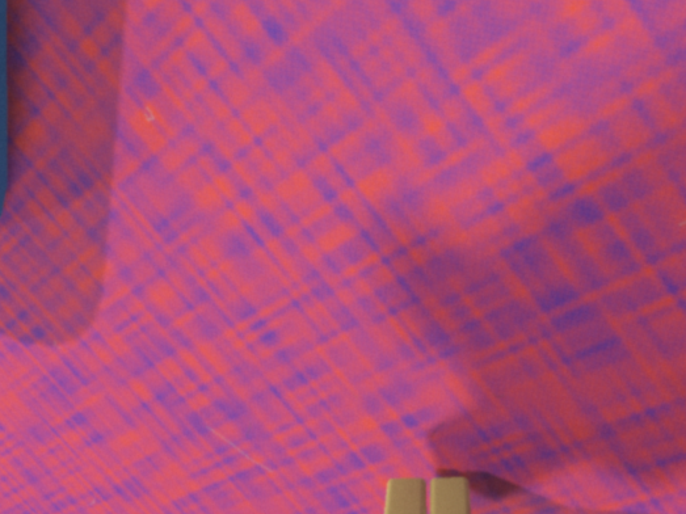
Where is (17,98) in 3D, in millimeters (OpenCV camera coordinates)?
(-53, -26, 157)

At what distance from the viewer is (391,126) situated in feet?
0.417

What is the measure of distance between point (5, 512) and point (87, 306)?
8.4 cm

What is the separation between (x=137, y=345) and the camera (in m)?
0.177

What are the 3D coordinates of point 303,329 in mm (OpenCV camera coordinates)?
(-7, 12, 155)

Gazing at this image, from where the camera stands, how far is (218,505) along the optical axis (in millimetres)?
192

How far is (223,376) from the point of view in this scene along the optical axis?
170 millimetres

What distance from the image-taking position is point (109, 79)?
14.6 cm

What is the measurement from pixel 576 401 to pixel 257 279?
0.181 ft

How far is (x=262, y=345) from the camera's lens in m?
0.161

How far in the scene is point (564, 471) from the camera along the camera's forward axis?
14.5 cm

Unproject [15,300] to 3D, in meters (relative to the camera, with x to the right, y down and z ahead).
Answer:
(-0.064, 0.009, 0.186)

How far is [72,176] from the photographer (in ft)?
0.528

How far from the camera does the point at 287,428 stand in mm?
169

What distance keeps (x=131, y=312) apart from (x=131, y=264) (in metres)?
0.011
